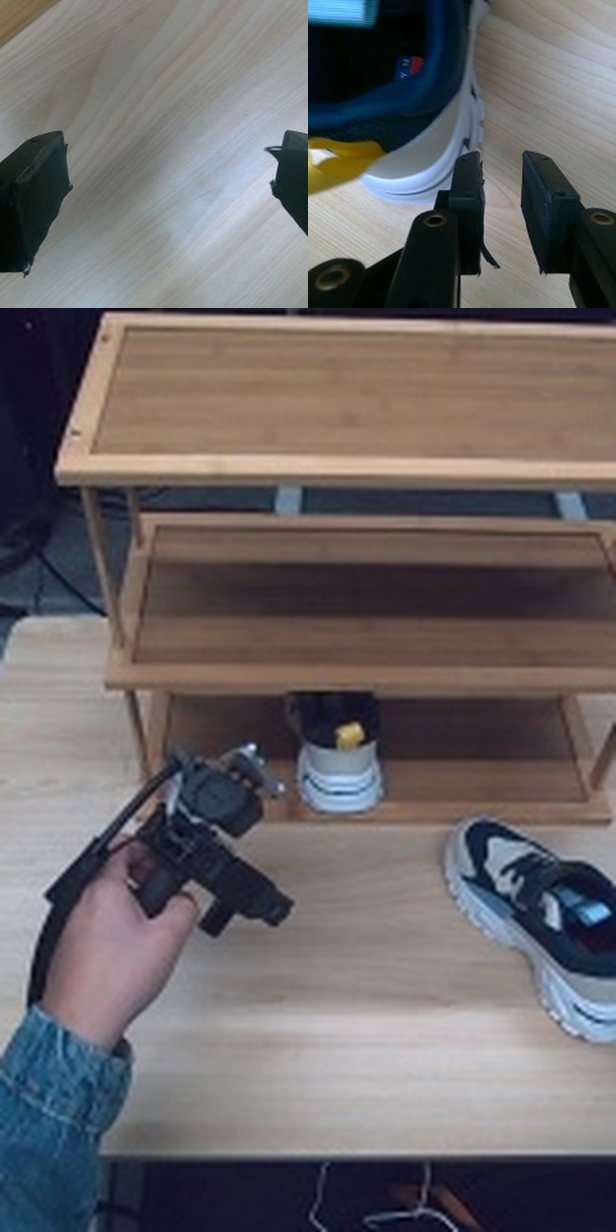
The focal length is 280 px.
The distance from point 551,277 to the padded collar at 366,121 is 14.9 centimetres.
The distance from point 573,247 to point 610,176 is 10.9 centimetres.
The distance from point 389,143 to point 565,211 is 5.3 centimetres.
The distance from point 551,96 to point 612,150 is 5.0 centimetres.
